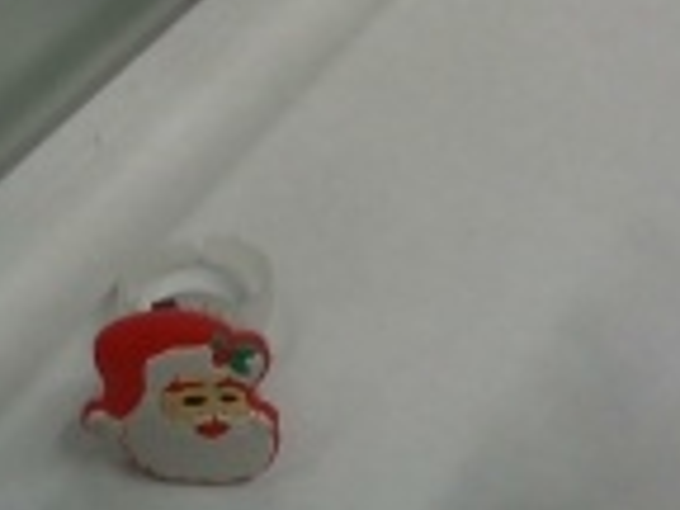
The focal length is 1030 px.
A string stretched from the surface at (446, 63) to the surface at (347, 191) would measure 3 cm.
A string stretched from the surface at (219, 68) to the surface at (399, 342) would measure 5 cm.
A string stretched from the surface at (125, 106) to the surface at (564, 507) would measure 9 cm.
